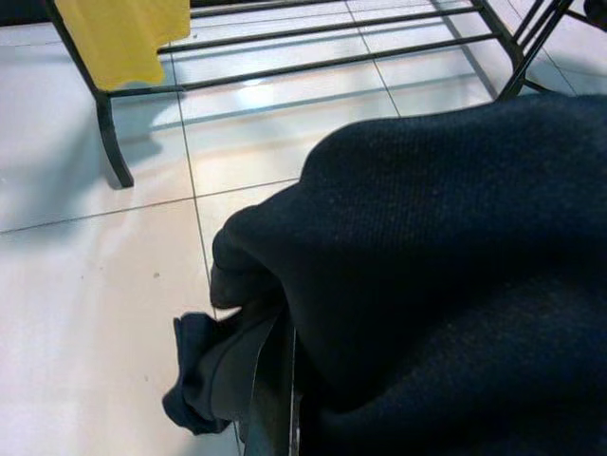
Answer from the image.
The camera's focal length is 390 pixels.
how far the spot at pixel [466, 86] from the spot at pixel [269, 95]
Use centimeters. Answer: Somewhere around 52.9 cm.
how far the spot at pixel [3, 327] from the spot at pixel [160, 168]
Use centimeters. Answer: Somewhere around 42.1 cm.
how far the spot at pixel [203, 217] from the spot at pixel [558, 164]
Use centimeters. Answer: Somewhere around 80.6 cm.
Which object lies further away from the lens, the spot at pixel [82, 427] or the spot at pixel [466, 86]? Answer: The spot at pixel [466, 86], it's more distant.
Estimate depth: the spot at pixel [558, 164]. Use centimeters. Answer: I'd say 5.6 cm.
The spot at pixel [203, 217] is how far from the camera, in centimeters? Answer: That's 82.1 cm.
Which sits closer to the camera, the spot at pixel [269, 95] or the spot at pixel [3, 327], in this frame? Answer: The spot at pixel [3, 327] is nearer.
At what distance from the camera does the spot at pixel [160, 168] appear, in centimeters? Answer: Close to 86.2 cm.
